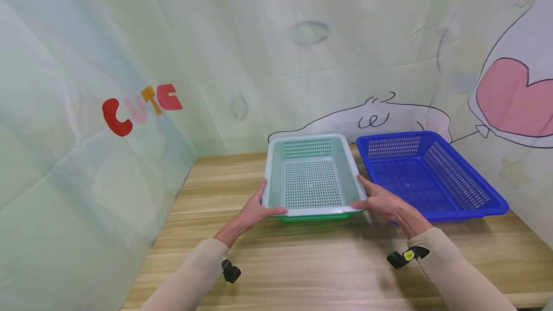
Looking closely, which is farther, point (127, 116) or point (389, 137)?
point (389, 137)

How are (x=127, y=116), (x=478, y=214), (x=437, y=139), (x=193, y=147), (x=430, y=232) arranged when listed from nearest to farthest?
(x=430, y=232), (x=478, y=214), (x=127, y=116), (x=437, y=139), (x=193, y=147)

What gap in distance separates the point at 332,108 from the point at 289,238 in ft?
1.621

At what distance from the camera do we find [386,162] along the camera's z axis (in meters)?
0.755

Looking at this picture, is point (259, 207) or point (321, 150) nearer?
point (259, 207)

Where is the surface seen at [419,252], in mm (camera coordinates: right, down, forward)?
(245, 197, 387)

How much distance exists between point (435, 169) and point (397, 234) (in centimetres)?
29.4

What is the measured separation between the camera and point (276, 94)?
0.708 meters

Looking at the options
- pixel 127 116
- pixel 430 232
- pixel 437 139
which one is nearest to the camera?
pixel 430 232

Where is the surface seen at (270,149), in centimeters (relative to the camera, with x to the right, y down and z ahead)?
(-4.8, -2.3, 72.0)

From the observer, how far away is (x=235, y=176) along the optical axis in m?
0.794

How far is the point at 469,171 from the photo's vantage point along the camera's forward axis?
56.6 centimetres

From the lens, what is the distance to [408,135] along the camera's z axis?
2.350 feet

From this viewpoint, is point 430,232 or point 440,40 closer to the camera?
point 430,232

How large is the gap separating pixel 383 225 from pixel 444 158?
305 mm

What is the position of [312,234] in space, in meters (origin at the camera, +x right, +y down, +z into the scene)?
(0.075, 0.241, 0.582)

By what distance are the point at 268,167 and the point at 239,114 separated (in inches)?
10.10

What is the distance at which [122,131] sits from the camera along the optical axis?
0.544 metres

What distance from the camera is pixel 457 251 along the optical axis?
370 millimetres

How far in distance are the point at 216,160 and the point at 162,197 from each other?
0.859 ft

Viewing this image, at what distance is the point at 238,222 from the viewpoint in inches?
18.48

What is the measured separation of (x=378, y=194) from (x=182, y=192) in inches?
24.95

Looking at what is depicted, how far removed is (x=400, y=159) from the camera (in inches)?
29.88
